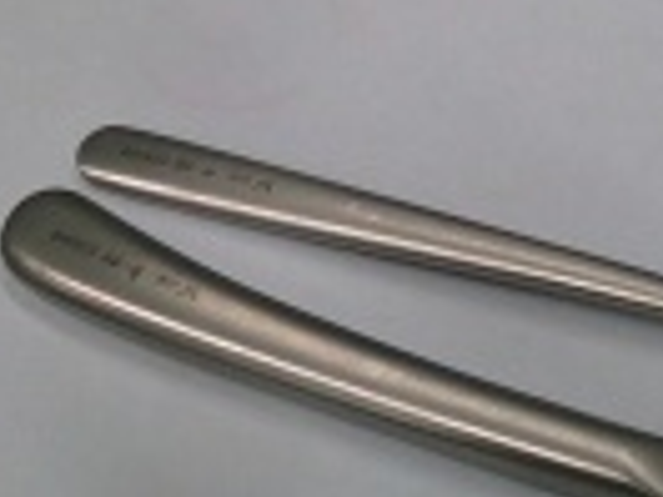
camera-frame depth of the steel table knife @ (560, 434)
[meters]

Roughly 0.149 m from the viewpoint.

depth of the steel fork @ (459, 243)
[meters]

Roughly 0.171 m from the viewpoint.

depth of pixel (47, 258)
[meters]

Roughly 0.176 m from the viewpoint.

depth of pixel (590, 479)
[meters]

Roughly 0.145 m from the viewpoint.

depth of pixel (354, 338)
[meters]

Roughly 0.163 m from the viewpoint.

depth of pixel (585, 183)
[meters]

Roughly 0.176 m from the viewpoint.

